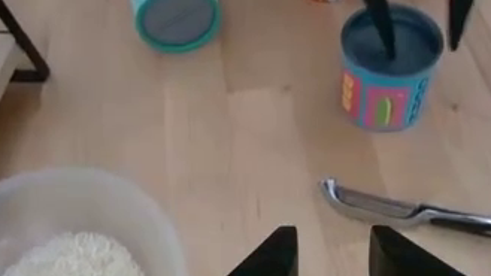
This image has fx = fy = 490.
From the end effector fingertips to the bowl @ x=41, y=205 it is 22.8 cm.
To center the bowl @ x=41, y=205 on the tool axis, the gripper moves 15.3 cm left and 6.4 cm down.
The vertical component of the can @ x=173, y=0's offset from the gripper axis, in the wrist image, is 4.5 cm up.
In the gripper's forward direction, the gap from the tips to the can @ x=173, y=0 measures 26.1 cm.
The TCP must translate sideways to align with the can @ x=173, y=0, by 9.1 cm left.
